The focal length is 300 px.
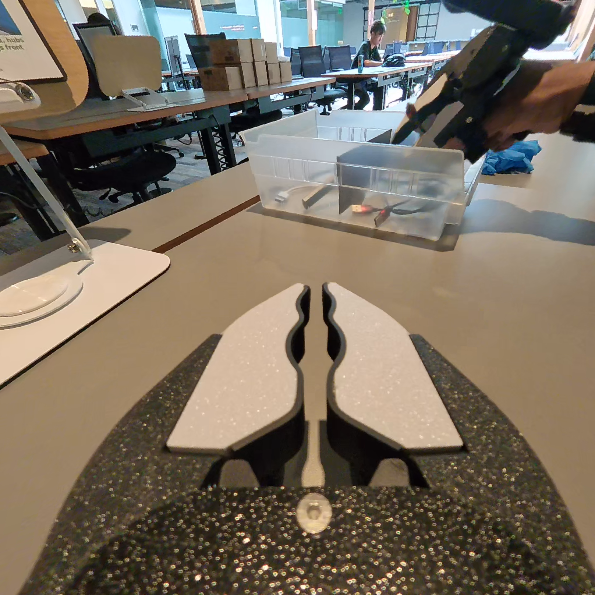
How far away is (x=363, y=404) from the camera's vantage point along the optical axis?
0.227ft

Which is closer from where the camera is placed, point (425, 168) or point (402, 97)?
point (425, 168)

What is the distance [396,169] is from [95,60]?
175.5 cm

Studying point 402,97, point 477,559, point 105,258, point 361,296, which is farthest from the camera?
point 402,97

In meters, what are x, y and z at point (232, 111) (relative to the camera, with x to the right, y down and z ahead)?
(-0.445, -1.327, 2.247)

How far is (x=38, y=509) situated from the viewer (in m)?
0.16

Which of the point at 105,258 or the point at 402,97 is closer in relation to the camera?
the point at 105,258

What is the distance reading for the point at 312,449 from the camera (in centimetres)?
17.3

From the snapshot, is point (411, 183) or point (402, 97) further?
point (402, 97)

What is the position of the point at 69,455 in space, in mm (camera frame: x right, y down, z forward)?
(-136, 97, 186)

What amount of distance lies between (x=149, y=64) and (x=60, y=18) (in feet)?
5.51

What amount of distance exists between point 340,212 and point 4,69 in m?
0.34

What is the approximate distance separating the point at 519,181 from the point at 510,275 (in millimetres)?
316

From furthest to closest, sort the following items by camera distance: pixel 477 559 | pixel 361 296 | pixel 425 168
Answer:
pixel 425 168, pixel 361 296, pixel 477 559

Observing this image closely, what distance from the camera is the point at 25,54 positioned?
11.78 inches

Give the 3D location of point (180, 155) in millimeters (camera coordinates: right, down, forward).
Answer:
(-1423, -1764, 3946)

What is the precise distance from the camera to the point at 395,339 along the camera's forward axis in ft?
0.29

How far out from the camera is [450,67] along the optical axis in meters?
0.34

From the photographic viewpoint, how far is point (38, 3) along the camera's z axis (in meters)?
0.31

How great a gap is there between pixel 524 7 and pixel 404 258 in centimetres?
22.9

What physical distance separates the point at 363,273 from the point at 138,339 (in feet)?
0.72

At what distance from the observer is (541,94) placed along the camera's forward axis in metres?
0.28

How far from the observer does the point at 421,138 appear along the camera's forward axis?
0.34 meters
